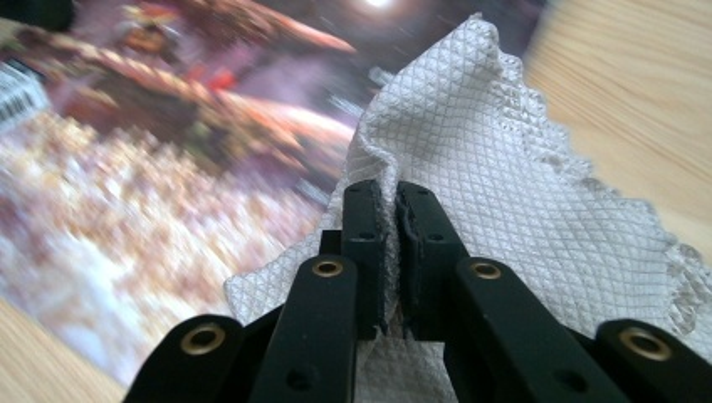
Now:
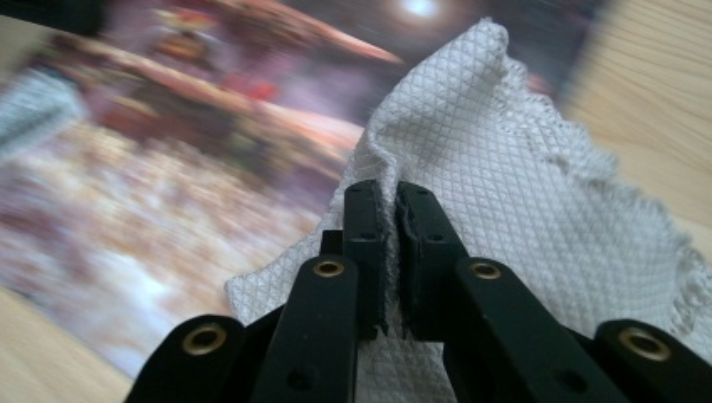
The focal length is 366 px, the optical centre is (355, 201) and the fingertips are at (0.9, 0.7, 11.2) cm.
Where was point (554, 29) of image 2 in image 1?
[506, 16]
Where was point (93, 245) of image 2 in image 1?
[53, 230]
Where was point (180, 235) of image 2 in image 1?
[139, 219]
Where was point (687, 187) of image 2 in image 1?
[635, 167]
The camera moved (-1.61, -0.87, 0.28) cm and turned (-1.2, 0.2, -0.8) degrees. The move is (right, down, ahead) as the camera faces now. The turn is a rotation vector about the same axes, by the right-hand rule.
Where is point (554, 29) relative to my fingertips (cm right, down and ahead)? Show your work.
In image 1: (506, 16)
Lens distortion: small
Corrected for the turn = (506, 16) rotated by (1.2, -0.2, 0.8) degrees = (509, 9)
Shift in x = 509 - 554 = -45 px
Pixels from centre = 509 - 355 = 154 px
Depth = (focal length × move right - pixels from centre × move ahead) / shift = (366 × (-1.61) - 154 × 0.28) / (-45) = (-589.26 - 43.12) / (-45) = -632.38 / (-45) = 14.1 cm
Right of the camera = (x - centre x) × depth / focal length = (554 - 355) × 14.1 / 366 = 7.7 cm
Down from the camera = (y - centre y) × depth / focal length = (29 - 201) × 14.1 / 366 = -6.6 cm
From the fingertips = (right, down, depth) - fingertips = (7.7, -6.6, 14.1) - (0.9, 0.7, 11.2) = (6.8, -7.3, 2.9) cm
If I closed now, would that point be between the fingertips? no
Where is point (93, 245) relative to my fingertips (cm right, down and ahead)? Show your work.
In image 1: (53, 230)
Lens distortion: small
Corrected for the turn = (53, 230) rotated by (1.2, -0.2, 0.8) degrees = (51, 218)
Shift in x = 51 - 93 = -42 px
Pixels from centre = 51 - 355 = -304 px
Depth = (focal length × move right - pixels from centre × move ahead) / shift = (366 × (-1.61) - (-304) × 0.28) / (-42) = (-589.26 - (-85.12)) / (-42) = -504.14 / (-42) = 12.0 cm
Right of the camera = (x - centre x) × depth / focal length = (93 - 355) × 12.0 / 366 = -8.6 cm
Down from the camera = (y - centre y) × depth / focal length = (245 - 201) × 12.0 / 366 = 1.4 cm
From the fingertips = (right, down, depth) - fingertips = (-8.6, 1.4, 12.0) - (0.9, 0.7, 11.2) = (-9.5, 0.7, 0.8) cm
If I closed now, would that point be between the fingertips? no
